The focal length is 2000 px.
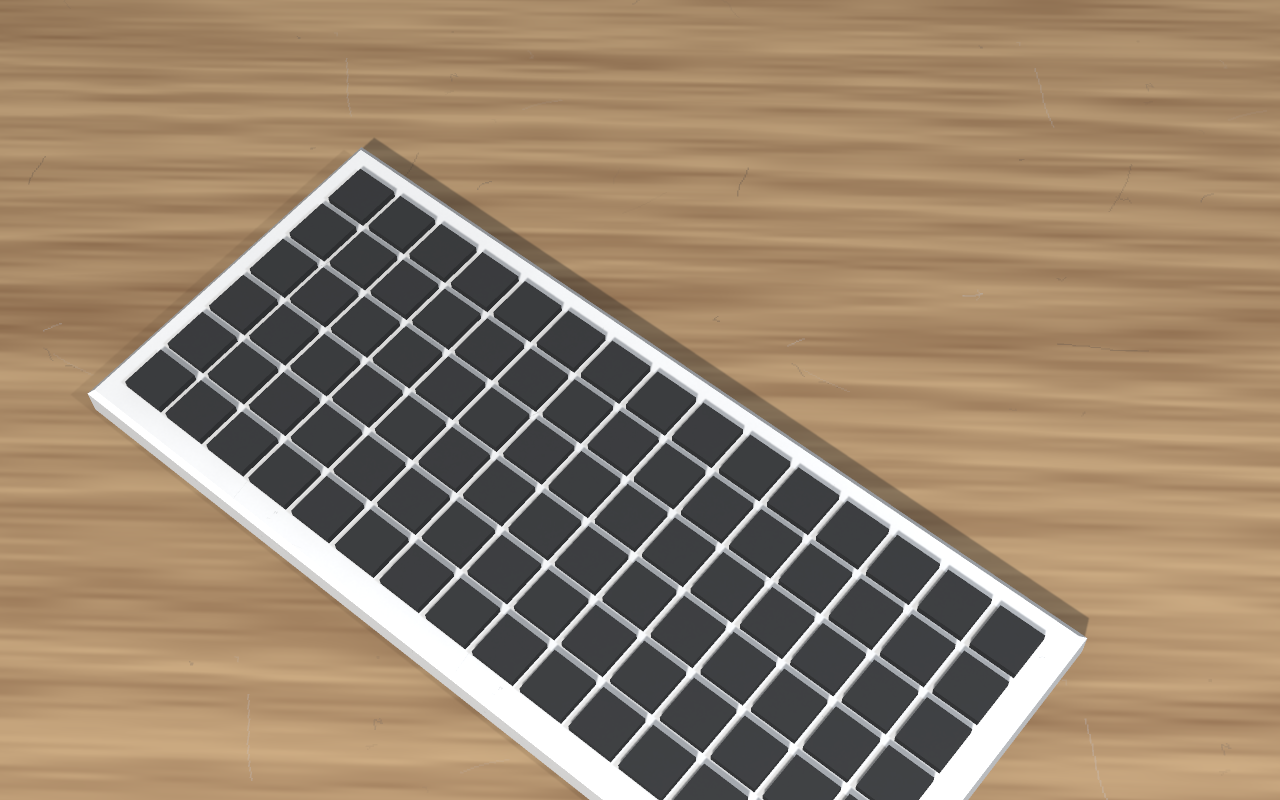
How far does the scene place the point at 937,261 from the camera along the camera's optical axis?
686 millimetres

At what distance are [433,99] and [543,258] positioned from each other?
0.273ft

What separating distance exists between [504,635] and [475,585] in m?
0.021

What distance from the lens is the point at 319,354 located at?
25.72 inches

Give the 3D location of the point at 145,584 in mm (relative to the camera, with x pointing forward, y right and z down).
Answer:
(631, -156, 58)

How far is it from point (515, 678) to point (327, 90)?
0.254 m

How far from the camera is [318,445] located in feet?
2.085

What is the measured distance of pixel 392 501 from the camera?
62.4 cm

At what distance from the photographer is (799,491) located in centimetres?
62.2

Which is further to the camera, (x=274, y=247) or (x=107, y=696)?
(x=274, y=247)

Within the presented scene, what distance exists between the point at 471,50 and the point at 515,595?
232 millimetres

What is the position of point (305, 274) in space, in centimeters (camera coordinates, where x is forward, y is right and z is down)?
(67.1, -11.2, -4.2)

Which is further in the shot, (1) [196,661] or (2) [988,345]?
(2) [988,345]

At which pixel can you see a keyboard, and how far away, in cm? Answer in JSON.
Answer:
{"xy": [577, 519], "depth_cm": 61.9}

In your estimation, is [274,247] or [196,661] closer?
[196,661]

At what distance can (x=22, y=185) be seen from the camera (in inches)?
28.13

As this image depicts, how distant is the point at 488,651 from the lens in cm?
59.7

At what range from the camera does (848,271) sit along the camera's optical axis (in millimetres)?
685
